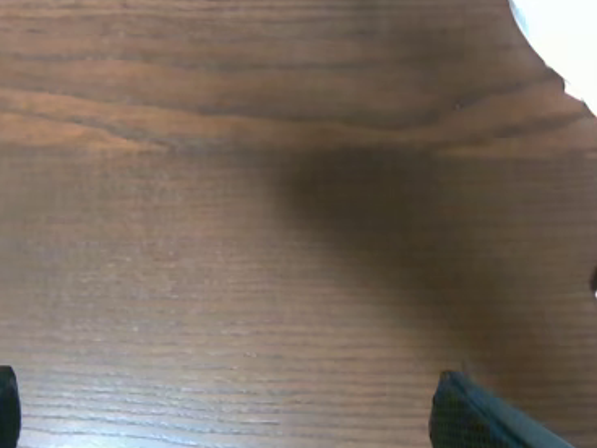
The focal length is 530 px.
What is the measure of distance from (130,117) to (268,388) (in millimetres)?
155

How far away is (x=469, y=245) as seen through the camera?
0.274 meters

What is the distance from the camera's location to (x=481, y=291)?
0.888ft

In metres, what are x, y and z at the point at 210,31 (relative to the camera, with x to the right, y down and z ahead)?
(-0.049, -0.106, 0.284)

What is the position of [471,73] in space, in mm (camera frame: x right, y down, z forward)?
(90, -80, 293)

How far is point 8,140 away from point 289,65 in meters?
0.156

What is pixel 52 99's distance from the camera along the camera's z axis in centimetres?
26.8

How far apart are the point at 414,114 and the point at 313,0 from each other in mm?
84

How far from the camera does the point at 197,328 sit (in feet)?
0.831

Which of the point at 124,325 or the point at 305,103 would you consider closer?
the point at 124,325

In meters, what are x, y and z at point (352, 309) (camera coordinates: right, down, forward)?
(0.025, 0.041, 0.263)

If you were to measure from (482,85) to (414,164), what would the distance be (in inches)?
2.30

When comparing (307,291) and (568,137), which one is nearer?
(307,291)

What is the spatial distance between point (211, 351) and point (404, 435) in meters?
0.098

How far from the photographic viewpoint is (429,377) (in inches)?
10.24

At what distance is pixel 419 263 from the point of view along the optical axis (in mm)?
270

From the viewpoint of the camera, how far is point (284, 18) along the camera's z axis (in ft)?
0.951

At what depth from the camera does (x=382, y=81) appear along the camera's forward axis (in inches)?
11.33

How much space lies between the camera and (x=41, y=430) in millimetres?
236

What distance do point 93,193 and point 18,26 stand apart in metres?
0.109

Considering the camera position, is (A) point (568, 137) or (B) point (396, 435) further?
(A) point (568, 137)
